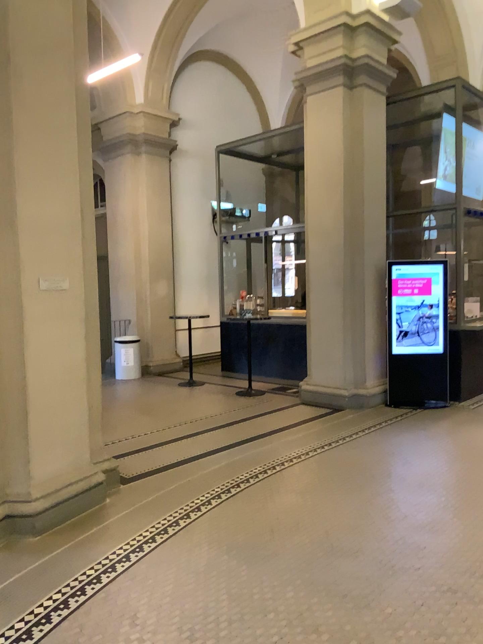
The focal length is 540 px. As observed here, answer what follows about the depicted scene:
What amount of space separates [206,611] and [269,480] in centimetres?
173

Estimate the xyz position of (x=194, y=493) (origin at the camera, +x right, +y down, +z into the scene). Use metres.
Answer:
(-0.35, 1.32, 3.96)

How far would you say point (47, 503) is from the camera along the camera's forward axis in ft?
11.2

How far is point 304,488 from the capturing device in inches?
158

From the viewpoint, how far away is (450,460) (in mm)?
4559

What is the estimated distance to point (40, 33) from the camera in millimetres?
3467

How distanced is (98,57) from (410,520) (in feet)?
13.1

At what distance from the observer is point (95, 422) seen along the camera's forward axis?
12.9ft

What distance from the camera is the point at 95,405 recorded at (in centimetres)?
389

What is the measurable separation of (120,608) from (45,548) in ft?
2.76

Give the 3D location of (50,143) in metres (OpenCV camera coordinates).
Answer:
(-1.26, -1.14, 3.56)

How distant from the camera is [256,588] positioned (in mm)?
2693

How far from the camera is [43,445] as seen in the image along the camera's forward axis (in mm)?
3518

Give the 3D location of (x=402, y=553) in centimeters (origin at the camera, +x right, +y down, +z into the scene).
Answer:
(91, 134, 301)

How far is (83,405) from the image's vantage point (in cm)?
378

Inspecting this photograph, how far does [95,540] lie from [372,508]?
181 cm

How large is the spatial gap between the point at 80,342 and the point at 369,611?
242 cm

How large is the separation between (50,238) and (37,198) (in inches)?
10.5
